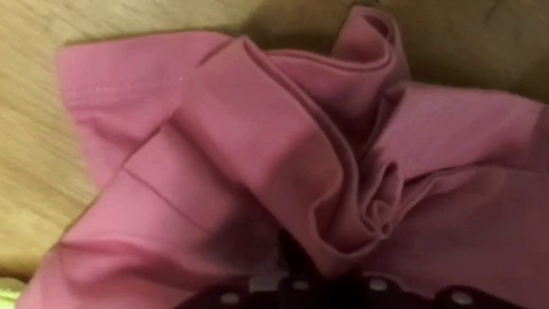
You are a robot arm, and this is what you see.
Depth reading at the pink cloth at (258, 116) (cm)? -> It's 15cm away.
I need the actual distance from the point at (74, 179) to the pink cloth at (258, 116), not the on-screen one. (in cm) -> The distance is about 7cm.
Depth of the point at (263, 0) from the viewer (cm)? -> It's 16cm away.
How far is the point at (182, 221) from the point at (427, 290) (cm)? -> 8cm
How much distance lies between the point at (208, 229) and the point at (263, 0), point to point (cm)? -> That's roughly 7cm.
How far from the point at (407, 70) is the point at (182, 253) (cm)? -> Somewhere around 9cm.
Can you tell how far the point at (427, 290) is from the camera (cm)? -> I'd estimate 16cm.
